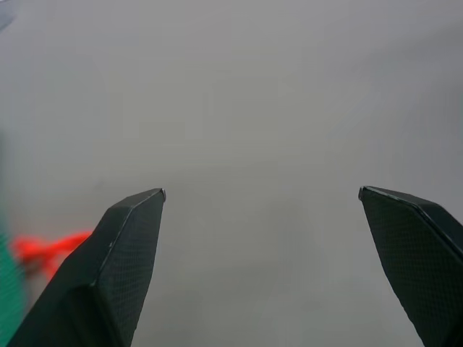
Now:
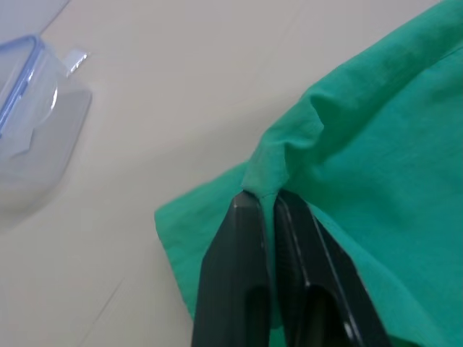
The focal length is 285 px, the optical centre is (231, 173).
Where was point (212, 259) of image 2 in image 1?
on the gripper
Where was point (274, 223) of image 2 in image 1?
on the gripper
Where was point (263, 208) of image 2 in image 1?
moved
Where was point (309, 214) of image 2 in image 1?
on the gripper
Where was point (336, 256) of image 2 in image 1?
on the gripper
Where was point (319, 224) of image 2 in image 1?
on the gripper
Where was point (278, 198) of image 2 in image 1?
on the gripper
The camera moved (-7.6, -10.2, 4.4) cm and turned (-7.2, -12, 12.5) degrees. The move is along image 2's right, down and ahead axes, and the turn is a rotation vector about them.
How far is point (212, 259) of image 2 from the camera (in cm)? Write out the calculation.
In image 1: it moves with the camera, so can't triangulate
Estimated depth ~ 6.6 cm
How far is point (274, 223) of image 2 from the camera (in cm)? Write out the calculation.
In image 1: it moves with the camera, so can't triangulate
Estimated depth ~ 7.4 cm
